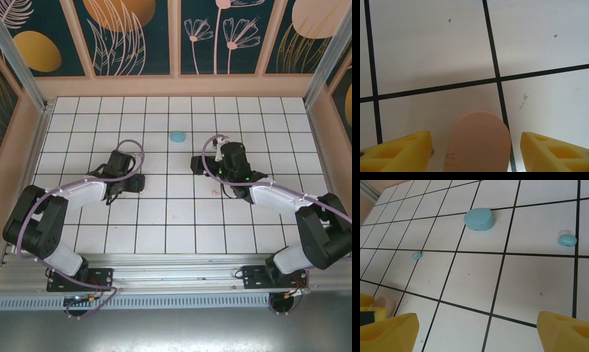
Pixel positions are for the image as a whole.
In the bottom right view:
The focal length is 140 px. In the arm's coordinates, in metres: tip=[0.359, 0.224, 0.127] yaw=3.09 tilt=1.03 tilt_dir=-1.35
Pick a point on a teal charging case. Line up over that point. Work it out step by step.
Teal charging case: at (479, 219)
Where the gripper would land: (513, 332)
Gap right in the picture ≈ -0.029 m
Gap up in the picture ≈ 0.189 m
Picture right, in the arm's axes = (cos(yaw), sin(yaw)) = (cos(3.09), sin(3.09)) = (-0.999, 0.052)
Picture up, in the arm's axes = (-sin(yaw), cos(yaw)) = (-0.052, -0.999)
Move = gap right × picture right + gap up × picture up = -0.029 × (-0.999, 0.052) + 0.189 × (-0.052, -0.999) = (0.019, -0.190) m
New position = tip + move = (0.359, 0.224) + (0.019, -0.190) = (0.378, 0.034) m
Length of the move = √(0.019² + (-0.190)²) = 0.191 m
Lined up before moving (within 0.02 m)? 0.191 ≥ 0.02, so no
